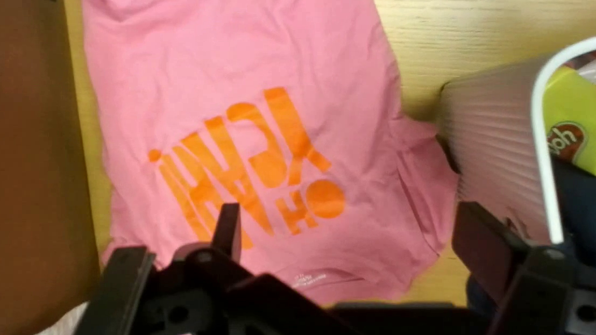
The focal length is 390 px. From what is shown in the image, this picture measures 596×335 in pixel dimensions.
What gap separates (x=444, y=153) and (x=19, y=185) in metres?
0.336

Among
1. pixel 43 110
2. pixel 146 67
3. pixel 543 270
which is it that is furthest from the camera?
pixel 146 67

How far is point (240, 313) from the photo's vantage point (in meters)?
0.088

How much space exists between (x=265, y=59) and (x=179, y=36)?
3.04 inches

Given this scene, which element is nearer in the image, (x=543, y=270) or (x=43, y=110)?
(x=543, y=270)

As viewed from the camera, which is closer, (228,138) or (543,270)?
(543,270)

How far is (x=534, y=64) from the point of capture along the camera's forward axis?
0.641 feet

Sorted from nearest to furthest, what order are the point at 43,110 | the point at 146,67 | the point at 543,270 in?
the point at 543,270 → the point at 43,110 → the point at 146,67

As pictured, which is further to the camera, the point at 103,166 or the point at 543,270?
the point at 103,166

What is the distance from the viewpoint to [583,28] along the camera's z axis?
335 millimetres

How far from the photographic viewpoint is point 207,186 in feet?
1.194

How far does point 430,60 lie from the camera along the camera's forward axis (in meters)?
0.343

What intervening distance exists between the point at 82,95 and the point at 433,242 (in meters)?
0.349

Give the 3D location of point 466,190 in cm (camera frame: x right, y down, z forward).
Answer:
(13.3, 1.8, 31.9)

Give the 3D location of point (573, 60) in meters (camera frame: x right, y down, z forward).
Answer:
(0.171, -0.067, 0.255)

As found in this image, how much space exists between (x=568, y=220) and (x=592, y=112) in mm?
57

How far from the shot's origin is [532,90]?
186mm

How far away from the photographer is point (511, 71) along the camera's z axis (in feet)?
0.721

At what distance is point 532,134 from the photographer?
190 millimetres

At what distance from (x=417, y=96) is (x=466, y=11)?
77 mm

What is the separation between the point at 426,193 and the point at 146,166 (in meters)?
0.254

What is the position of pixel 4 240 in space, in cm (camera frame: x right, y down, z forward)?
(-20.4, 5.1, 26.6)

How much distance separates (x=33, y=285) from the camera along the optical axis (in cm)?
29.1
